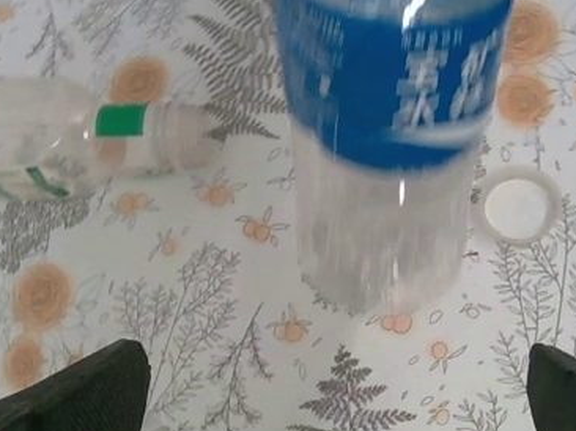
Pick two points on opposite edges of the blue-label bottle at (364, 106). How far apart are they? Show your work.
Real size ≈ 5.7 cm
Opposite edges: (288, 106), (491, 106)
Apparent size = 491 − 288 = 203 px
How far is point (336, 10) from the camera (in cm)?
14.4
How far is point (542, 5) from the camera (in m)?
0.35
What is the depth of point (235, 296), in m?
0.35
